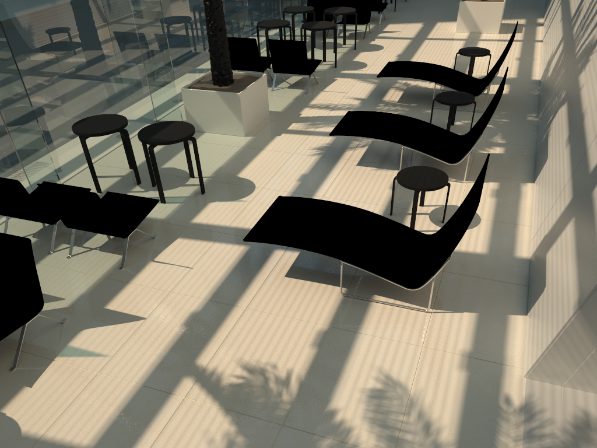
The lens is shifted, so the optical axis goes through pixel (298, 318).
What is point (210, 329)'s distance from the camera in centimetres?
454

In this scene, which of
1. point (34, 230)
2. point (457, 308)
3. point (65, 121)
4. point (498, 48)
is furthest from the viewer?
point (498, 48)

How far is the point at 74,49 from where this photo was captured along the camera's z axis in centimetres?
661

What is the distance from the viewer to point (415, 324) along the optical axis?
177 inches

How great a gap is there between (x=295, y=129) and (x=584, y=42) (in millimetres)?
4095

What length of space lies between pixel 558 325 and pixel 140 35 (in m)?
7.25

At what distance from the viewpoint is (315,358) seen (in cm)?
423

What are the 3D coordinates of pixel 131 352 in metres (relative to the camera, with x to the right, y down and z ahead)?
(-1.43, 0.29, 4.36)

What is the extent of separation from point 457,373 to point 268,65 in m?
7.97

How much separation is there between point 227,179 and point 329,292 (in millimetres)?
2797

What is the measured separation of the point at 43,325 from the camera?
15.3 ft

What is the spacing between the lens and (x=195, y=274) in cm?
519

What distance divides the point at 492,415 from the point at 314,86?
7.88 meters

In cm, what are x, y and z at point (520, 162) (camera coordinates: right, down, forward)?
(300, -210, 685)

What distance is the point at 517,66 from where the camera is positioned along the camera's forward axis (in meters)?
10.1

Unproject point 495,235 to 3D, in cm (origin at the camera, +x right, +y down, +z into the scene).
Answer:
(214, -90, 552)

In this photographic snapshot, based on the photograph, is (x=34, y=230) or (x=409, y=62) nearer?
(x=34, y=230)

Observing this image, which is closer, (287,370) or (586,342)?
(586,342)

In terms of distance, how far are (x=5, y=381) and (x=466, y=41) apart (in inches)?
470

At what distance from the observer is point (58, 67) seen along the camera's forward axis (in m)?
6.43

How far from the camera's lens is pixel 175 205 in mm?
6306

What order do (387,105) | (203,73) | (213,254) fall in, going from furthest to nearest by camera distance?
(203,73) > (387,105) > (213,254)

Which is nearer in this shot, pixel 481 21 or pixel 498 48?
pixel 498 48
